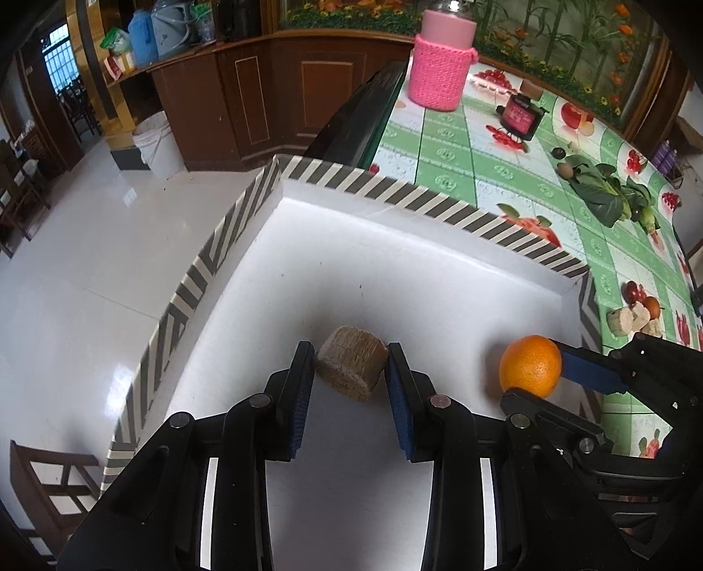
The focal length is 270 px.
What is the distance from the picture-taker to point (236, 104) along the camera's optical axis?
3.219ft

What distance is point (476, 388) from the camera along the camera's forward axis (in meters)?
0.132

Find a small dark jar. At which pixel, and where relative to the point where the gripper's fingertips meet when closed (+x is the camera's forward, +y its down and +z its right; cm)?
(518, 117), offset (14.2, -27.8, 24.3)

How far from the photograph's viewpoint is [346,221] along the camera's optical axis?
17.4cm

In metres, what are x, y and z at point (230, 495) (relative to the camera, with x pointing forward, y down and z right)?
(0.042, 0.046, -0.026)

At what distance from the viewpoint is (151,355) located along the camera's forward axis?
0.091m

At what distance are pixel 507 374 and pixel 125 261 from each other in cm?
154.8

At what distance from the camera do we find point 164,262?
1052mm

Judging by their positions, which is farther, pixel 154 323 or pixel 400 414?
pixel 154 323

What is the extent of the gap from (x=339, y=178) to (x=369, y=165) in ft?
0.257

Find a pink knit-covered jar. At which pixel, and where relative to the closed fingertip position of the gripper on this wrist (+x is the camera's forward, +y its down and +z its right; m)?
[441, 66], offset (0.109, -0.309, 0.116)

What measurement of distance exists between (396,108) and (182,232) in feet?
3.992

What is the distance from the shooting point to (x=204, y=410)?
11.1cm

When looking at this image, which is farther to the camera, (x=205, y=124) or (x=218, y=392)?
(x=205, y=124)

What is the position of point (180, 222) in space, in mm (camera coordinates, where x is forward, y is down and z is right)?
(1162, -329, -852)

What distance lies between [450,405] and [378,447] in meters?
0.059

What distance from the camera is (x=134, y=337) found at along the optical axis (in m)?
0.876

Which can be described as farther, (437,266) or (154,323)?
(154,323)

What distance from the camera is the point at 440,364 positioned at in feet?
0.451

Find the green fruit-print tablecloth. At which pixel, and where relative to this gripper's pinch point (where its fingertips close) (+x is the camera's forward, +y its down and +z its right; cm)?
(491, 167), offset (11.3, -16.4, 15.6)
